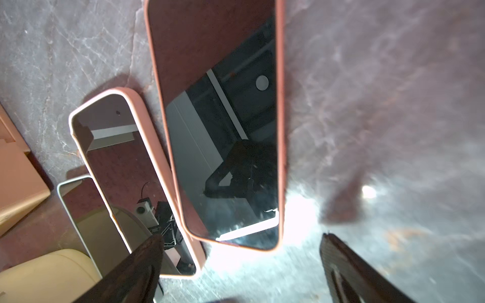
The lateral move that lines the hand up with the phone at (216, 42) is 1.4cm to the left.
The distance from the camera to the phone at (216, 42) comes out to 9.4cm.
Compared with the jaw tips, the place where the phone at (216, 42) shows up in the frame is higher.
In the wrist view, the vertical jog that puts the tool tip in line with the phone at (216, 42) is 9.5cm up.
